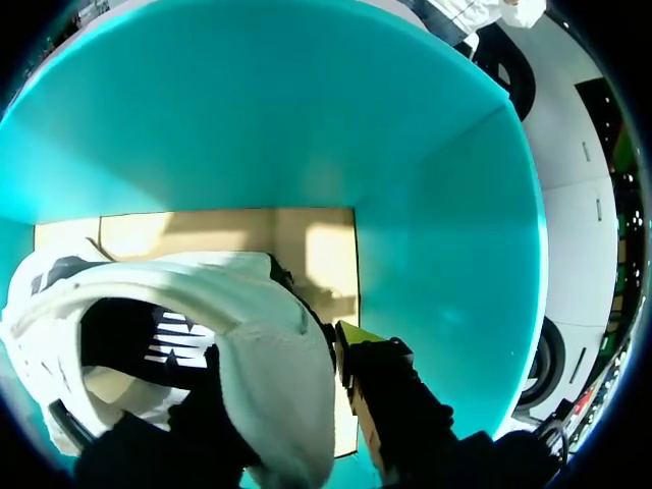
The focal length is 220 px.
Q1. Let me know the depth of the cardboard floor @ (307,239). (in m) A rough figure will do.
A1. 0.15

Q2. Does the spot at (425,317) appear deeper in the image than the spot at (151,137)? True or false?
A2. true

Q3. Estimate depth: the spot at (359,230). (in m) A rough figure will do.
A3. 0.16

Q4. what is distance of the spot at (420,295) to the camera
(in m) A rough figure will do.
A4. 0.10

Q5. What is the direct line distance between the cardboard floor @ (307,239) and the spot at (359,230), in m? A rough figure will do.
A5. 0.04

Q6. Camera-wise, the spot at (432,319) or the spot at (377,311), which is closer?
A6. spot at (432,319)

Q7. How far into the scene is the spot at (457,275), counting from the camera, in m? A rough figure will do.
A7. 0.07

